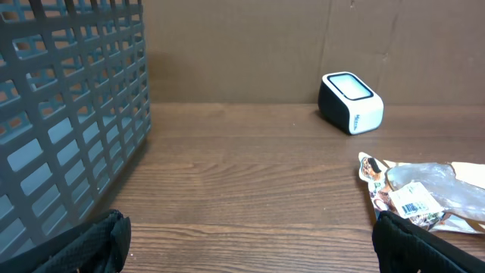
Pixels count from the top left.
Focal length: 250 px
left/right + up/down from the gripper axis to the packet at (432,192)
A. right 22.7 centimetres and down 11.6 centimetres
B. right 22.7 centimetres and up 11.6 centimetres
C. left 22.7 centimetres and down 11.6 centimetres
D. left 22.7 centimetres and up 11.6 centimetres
A
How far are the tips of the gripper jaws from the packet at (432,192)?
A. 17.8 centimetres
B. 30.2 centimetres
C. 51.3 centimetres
B
